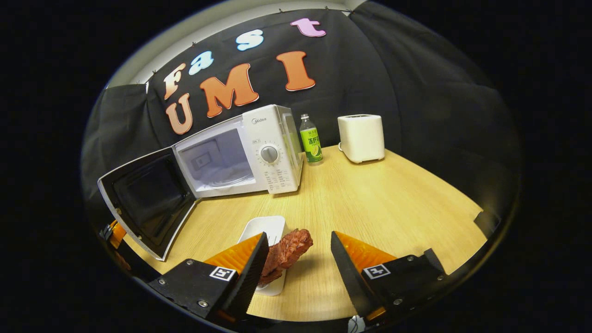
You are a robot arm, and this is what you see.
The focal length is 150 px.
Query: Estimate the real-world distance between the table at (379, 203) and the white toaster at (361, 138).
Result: About 238mm
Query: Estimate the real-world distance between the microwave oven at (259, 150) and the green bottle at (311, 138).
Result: About 231mm
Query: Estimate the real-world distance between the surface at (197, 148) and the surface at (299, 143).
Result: About 394mm
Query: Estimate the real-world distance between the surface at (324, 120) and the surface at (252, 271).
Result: About 771mm
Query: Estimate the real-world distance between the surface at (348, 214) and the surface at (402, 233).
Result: About 116mm
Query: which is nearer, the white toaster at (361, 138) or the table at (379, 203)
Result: The table
